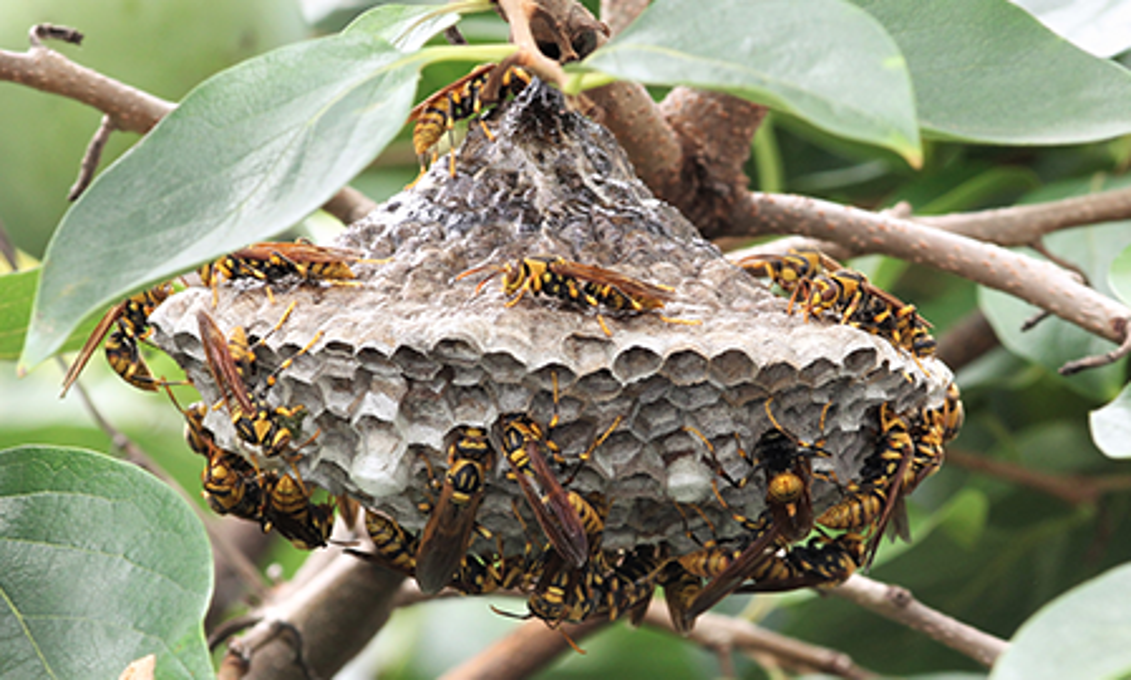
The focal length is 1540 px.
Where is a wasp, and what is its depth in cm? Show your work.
Position in the image: (578, 285)
Endpoints: (459, 275), (696, 321)
Size in pixels = sqrt((696 - 459)^2 + (321 - 275)^2) = 241 px
Physical size: about 2.8 cm
Depth = focal length * physical size / size in pixels = 1540 * 2.8 / 241 = 17.9 cm
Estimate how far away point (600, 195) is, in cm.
20.3
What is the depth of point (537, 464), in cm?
17.2
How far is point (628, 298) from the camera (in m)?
0.18
